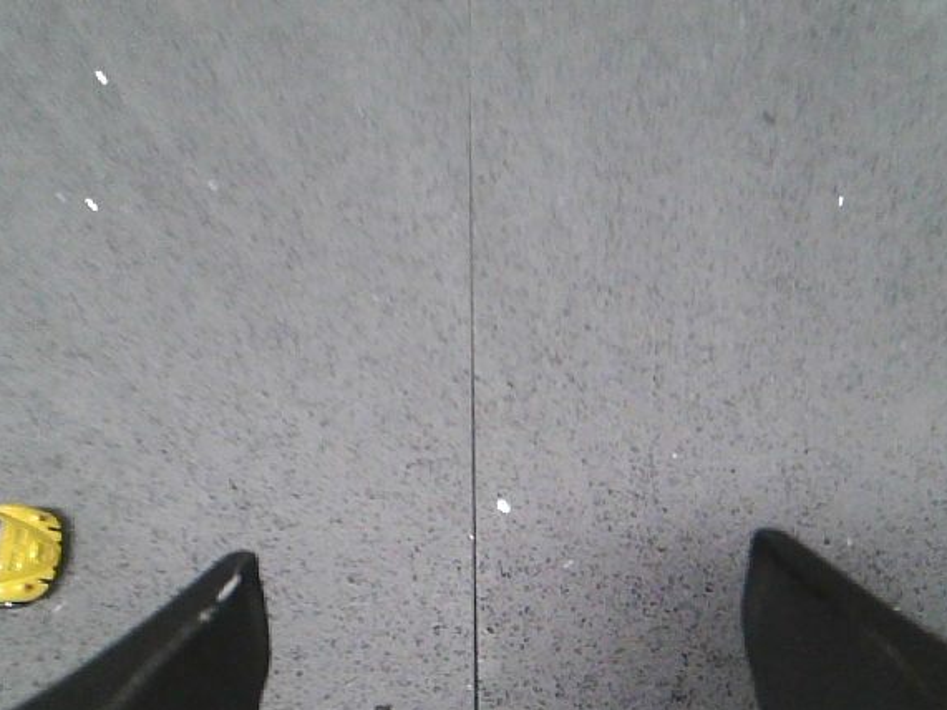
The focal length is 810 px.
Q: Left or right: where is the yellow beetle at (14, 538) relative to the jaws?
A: left
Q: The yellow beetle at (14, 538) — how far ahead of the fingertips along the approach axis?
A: 230 mm
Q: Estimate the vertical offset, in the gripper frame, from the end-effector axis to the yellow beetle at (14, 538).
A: 131 mm down
